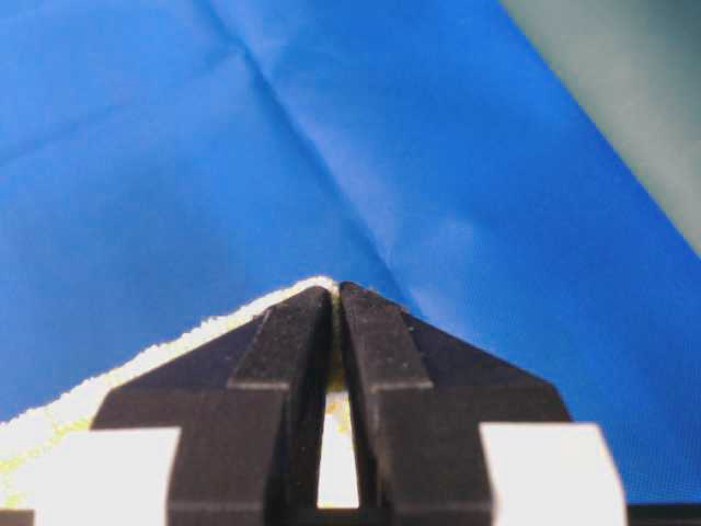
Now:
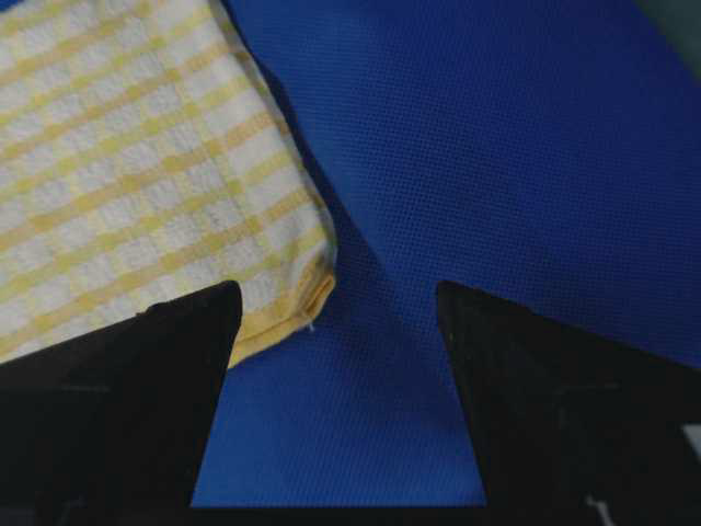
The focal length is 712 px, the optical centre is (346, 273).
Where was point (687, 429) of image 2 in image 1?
on the gripper
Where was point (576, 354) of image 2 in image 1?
on the gripper
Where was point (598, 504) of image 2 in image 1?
on the gripper
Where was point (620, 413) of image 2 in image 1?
on the gripper
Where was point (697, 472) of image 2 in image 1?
on the gripper
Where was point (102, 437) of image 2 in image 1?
on the gripper
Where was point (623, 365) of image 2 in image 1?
on the gripper
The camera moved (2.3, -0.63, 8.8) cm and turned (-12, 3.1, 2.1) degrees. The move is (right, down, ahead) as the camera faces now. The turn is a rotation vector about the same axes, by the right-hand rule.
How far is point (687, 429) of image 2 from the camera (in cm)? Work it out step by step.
Same point in image 1: it moves with the camera, so can't triangulate
Estimated depth ≈ 7.9 cm
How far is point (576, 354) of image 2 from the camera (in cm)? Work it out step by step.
Same point in image 1: it moves with the camera, so can't triangulate
Estimated depth ≈ 10.1 cm
